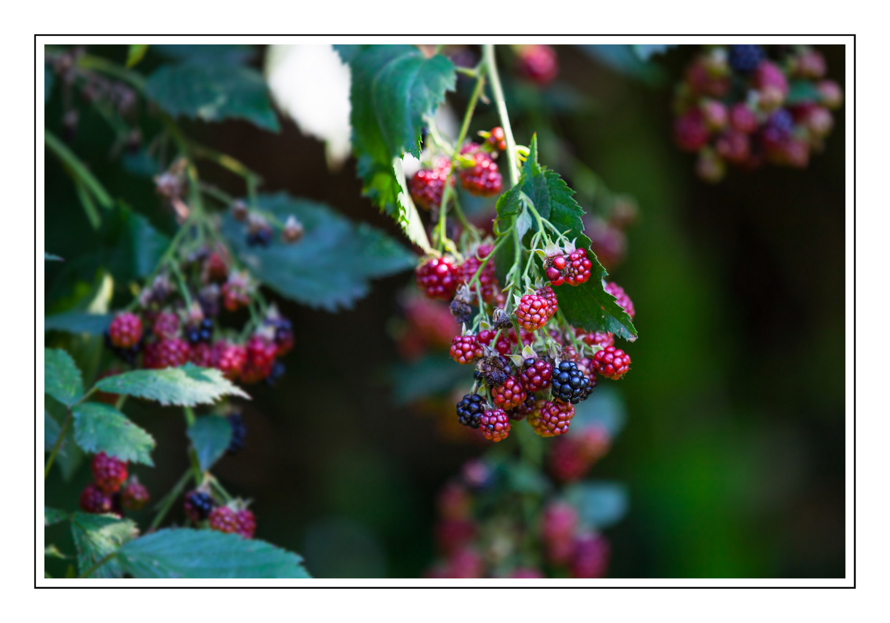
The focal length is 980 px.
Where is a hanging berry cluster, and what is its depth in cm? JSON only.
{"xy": [514, 321], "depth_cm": 32.1}
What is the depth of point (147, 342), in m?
0.404
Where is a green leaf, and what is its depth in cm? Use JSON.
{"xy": [570, 224], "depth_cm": 32.1}
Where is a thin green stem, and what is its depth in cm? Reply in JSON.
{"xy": [457, 153], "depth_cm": 35.5}
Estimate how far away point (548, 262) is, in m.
0.317
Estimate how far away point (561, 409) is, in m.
0.321
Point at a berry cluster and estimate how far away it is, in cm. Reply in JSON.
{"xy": [203, 322], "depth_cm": 40.2}
